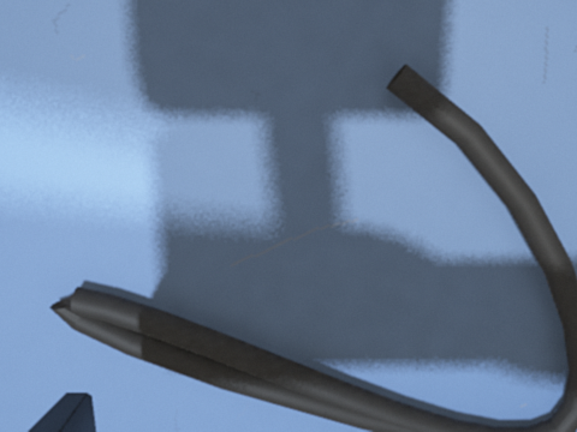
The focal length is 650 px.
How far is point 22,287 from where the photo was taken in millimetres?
148

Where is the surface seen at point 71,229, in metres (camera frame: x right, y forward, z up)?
(-0.047, 0.144, -0.003)

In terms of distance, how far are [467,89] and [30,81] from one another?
0.294 ft

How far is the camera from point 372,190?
0.14 meters

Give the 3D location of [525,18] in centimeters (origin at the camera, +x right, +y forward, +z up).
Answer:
(4.7, 12.7, 3.9)

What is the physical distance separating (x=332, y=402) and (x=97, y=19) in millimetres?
96

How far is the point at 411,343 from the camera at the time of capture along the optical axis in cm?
14.8

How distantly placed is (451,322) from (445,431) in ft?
0.08

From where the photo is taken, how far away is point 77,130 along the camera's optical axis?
0.452ft

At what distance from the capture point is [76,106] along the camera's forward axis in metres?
0.14

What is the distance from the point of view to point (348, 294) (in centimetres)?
14.5

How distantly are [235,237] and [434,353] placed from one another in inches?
2.10

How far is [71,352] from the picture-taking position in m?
0.15

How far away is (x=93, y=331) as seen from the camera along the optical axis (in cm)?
14.4

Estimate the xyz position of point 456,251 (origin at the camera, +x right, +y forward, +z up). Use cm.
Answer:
(3.7, 14.1, -0.8)

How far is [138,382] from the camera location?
0.505 ft

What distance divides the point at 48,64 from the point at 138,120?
0.02 metres

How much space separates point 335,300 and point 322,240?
0.01 meters
